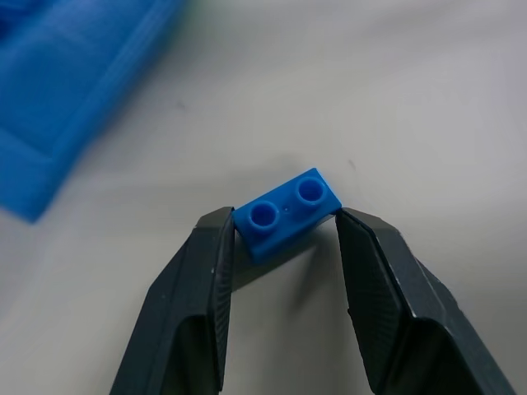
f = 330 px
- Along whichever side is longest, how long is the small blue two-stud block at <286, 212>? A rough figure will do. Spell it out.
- one inch
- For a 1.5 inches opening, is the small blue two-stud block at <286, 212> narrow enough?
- yep
